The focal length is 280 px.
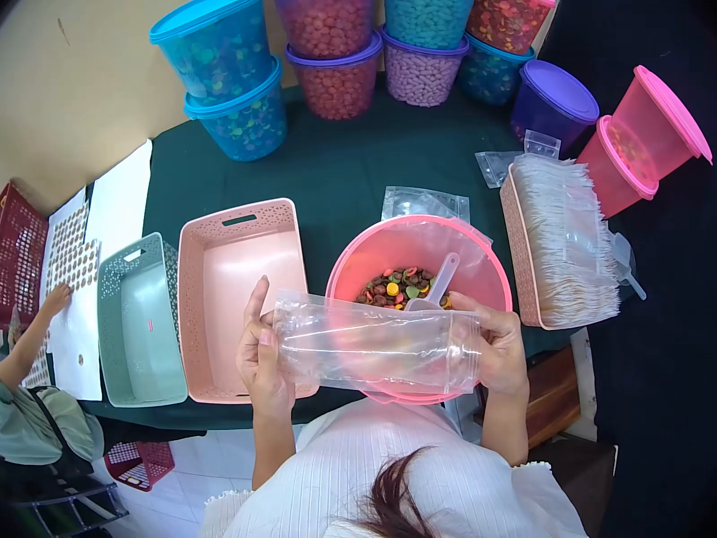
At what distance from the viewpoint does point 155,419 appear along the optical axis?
392 millimetres

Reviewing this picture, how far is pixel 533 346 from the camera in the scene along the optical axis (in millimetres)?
458

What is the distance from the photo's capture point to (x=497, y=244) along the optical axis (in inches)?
19.06

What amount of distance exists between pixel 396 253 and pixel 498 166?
0.318m

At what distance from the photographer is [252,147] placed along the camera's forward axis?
1.677 ft

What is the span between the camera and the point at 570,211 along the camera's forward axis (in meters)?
0.382

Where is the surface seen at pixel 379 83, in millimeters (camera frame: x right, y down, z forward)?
(58, -478, 594)

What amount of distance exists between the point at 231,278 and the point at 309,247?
0.158 meters

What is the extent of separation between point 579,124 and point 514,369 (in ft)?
1.950

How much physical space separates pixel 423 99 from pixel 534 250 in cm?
43.7

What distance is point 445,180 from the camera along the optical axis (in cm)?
52.4

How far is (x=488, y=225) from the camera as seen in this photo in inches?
19.48

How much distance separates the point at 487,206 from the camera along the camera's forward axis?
19.92 inches

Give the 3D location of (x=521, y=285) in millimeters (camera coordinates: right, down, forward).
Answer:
(301, 32, 444)

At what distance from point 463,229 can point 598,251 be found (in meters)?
0.323

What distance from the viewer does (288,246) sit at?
49.7 cm

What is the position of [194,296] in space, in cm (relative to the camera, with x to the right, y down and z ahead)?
(-29.7, 5.3, 43.7)
